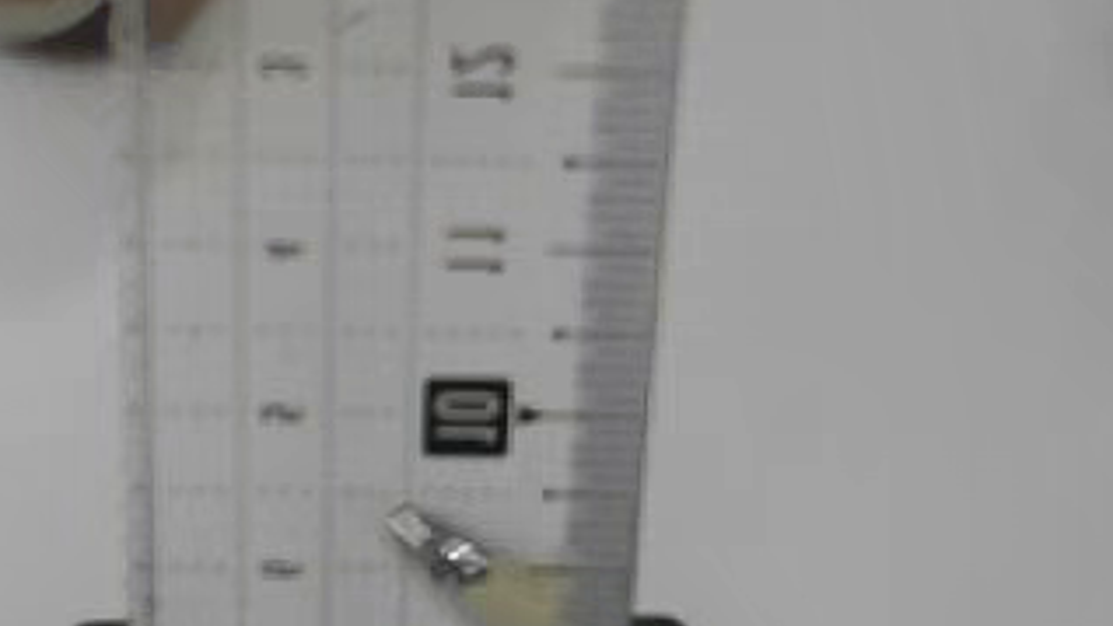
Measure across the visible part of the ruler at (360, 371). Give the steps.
Real size ≈ 2.9 cm
Edge pixels: (136, 352), (645, 397)
Size in the image = √((645 − 136)² + (397 − 352)²) = 511 px
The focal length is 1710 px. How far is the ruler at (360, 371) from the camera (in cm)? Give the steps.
Distance = focal length × real size / size in the image = 1710 × 2.9 / 511 = 9.7 cm
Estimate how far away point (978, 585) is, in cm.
29.2
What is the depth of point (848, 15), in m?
0.330
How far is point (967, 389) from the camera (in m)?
0.305
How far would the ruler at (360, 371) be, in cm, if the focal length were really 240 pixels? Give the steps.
Distance = focal length × real size / size in the image = 240 × 2.9 / 511 = 1.4 cm
